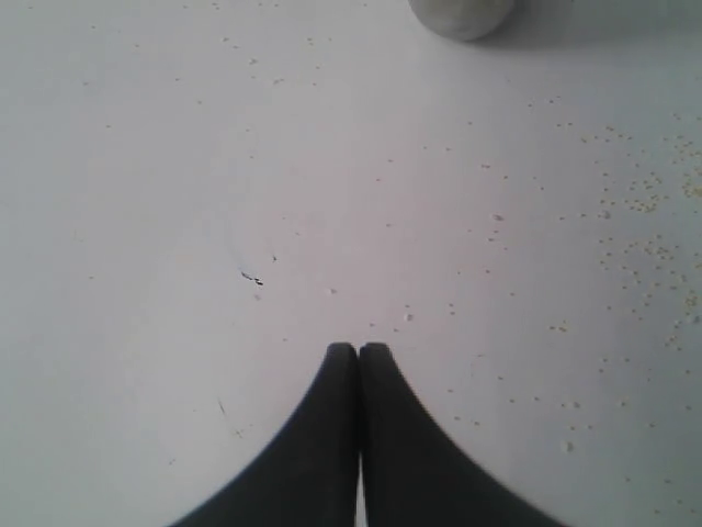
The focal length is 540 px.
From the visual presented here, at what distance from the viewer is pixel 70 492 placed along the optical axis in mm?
275

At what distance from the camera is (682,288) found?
29.0 centimetres

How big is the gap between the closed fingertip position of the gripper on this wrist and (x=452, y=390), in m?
0.176

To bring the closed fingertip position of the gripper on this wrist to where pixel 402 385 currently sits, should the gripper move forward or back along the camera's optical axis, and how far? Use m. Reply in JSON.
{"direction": "back", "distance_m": 0.025}

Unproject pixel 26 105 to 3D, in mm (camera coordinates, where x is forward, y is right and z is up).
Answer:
(355, -209, 86)

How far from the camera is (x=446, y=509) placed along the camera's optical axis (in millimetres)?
61

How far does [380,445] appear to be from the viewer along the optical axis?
7.8 centimetres

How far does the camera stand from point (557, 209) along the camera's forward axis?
0.310 meters

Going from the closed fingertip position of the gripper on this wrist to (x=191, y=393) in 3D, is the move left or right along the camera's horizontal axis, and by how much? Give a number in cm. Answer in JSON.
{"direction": "left", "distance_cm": 8.5}

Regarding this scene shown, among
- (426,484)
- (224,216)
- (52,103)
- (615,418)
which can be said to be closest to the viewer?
(426,484)

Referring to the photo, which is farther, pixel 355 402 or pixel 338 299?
pixel 338 299

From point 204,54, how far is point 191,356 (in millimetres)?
197

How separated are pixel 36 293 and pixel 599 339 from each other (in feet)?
1.019

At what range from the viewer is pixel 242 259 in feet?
1.019

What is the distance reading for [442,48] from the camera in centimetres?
34.9

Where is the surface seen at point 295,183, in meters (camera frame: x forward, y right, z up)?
(0.325, -0.032, 0.033)

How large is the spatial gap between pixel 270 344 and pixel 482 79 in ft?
0.679

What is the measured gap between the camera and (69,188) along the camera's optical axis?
332mm

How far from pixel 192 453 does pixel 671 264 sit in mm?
272

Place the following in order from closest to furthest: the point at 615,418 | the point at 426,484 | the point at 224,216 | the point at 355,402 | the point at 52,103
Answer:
1. the point at 426,484
2. the point at 355,402
3. the point at 615,418
4. the point at 224,216
5. the point at 52,103

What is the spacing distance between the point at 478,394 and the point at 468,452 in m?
0.029

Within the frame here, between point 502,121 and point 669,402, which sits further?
point 502,121

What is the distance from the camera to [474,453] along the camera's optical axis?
0.270 m

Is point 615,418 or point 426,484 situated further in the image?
point 615,418

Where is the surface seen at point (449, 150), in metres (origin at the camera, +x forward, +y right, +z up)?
(0.326, 0.060, 0.053)

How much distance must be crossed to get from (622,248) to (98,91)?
1.097 feet

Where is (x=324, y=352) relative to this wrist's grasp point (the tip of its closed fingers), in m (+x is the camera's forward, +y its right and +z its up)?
(0.171, -0.015, -0.029)
